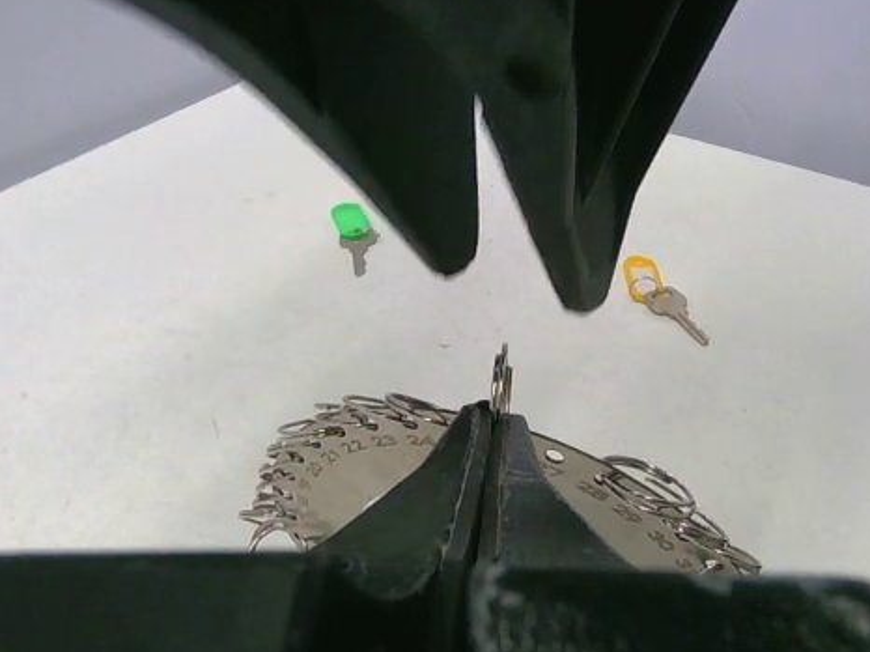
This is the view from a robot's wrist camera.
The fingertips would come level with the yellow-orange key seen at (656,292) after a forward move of 24.0 cm.
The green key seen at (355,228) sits 51.3 cm from the camera.
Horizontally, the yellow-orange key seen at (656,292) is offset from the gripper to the right.
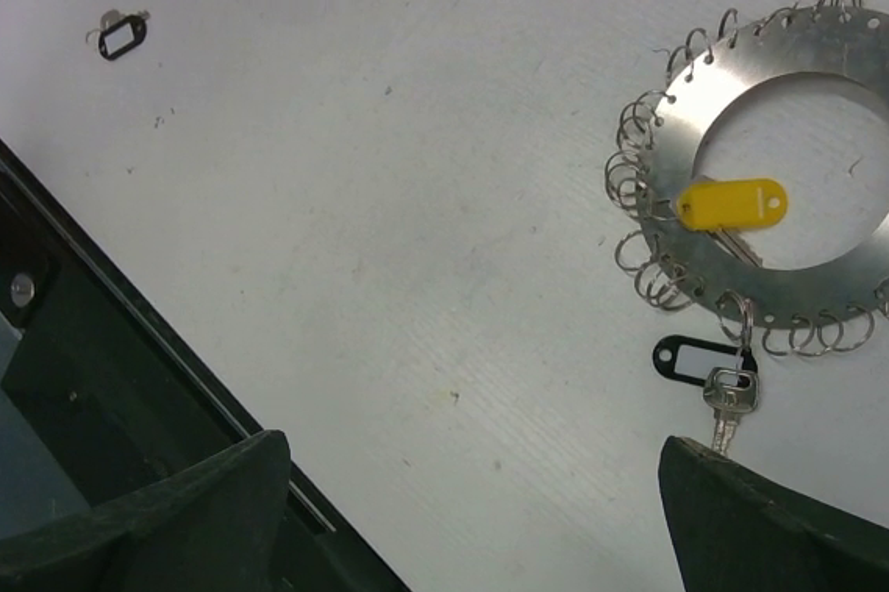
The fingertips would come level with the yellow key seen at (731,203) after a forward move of 16.2 cm.
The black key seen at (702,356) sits 29.4 cm from the camera.
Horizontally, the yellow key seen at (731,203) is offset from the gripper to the right.
